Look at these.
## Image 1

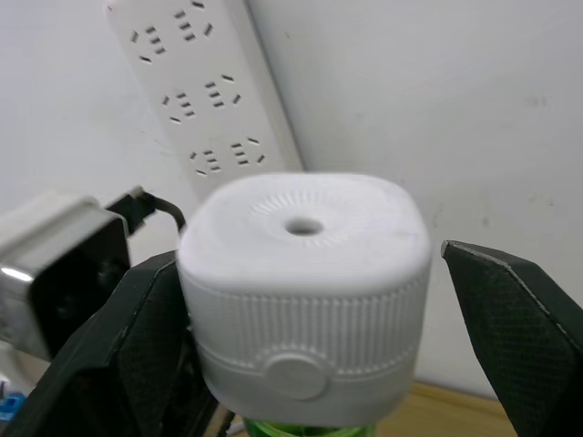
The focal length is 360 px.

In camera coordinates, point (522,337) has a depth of 6.8cm.
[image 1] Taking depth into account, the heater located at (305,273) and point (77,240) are 7.6cm apart.
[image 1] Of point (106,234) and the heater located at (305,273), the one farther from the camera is point (106,234).
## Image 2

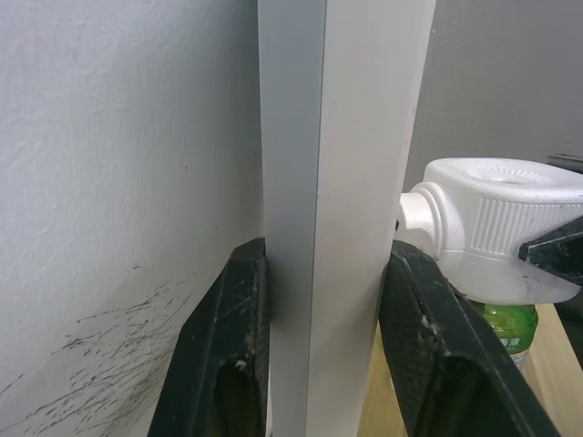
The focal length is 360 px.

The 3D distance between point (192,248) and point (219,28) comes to 6.2cm.
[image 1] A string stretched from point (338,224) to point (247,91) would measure 16.9cm.
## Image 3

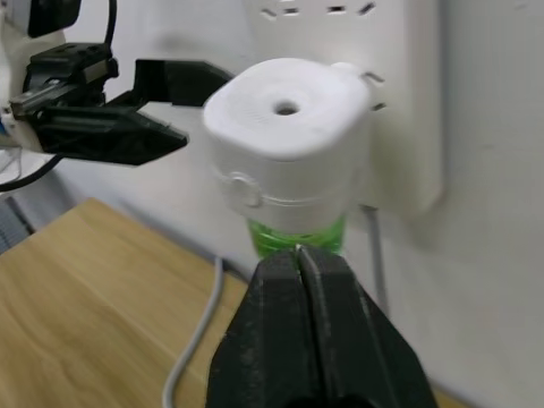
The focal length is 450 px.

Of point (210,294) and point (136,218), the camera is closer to point (210,294).
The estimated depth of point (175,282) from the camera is 55.0cm.
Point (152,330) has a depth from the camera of 49.9cm.
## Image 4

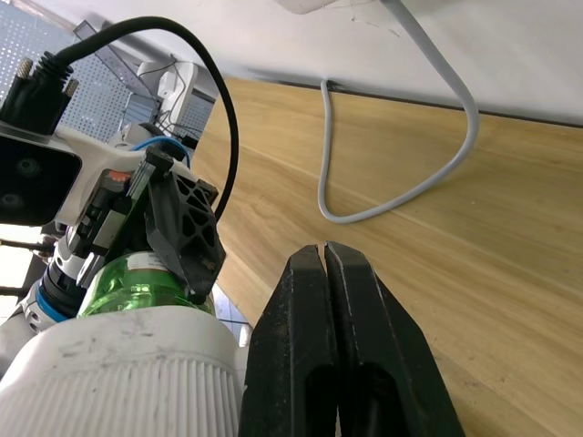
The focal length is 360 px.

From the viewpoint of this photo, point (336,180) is 40.4cm away.
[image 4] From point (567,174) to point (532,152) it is 2.9cm.
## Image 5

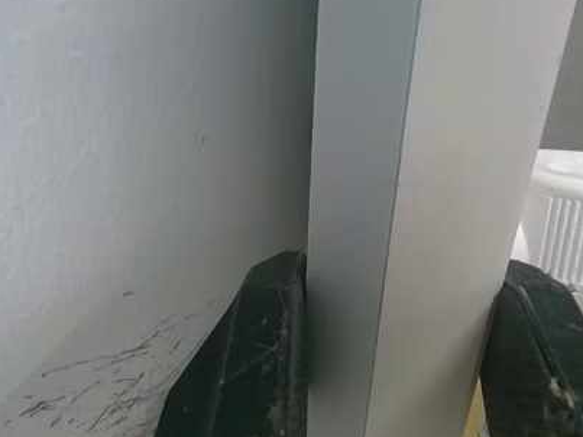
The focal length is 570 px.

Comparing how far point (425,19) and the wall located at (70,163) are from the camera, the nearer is point (425,19).
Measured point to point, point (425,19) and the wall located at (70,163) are 5.4cm apart.
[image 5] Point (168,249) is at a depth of 10.6cm.
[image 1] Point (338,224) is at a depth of 8.3cm.
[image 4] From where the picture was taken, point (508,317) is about 24.6cm away.
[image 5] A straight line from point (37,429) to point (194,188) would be 4.6cm long.
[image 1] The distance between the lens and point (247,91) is 22.6cm.
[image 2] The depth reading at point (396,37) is 6.1cm.
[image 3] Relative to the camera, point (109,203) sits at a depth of 76.3cm.
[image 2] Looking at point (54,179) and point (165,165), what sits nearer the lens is point (54,179).
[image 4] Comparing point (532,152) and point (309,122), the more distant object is point (309,122).
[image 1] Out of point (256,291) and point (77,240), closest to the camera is point (256,291).
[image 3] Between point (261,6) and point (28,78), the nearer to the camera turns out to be point (261,6).
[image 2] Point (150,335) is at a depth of 10.6cm.
